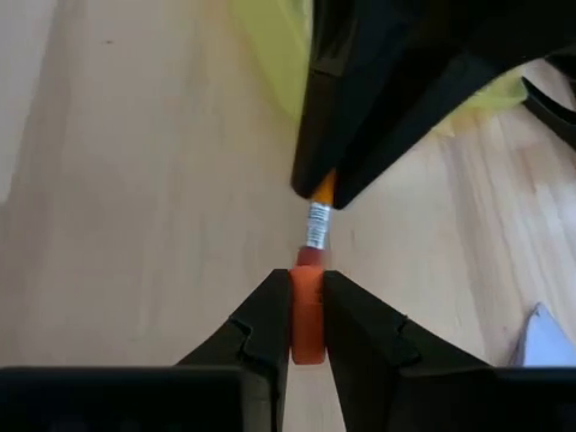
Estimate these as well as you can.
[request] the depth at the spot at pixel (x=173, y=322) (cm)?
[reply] 14.9cm
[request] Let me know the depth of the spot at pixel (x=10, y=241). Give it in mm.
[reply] 131mm
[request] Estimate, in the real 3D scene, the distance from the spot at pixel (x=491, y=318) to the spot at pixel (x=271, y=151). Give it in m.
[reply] 0.172m
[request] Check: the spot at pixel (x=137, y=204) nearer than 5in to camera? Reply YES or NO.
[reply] NO
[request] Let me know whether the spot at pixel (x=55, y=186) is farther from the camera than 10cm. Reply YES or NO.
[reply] YES
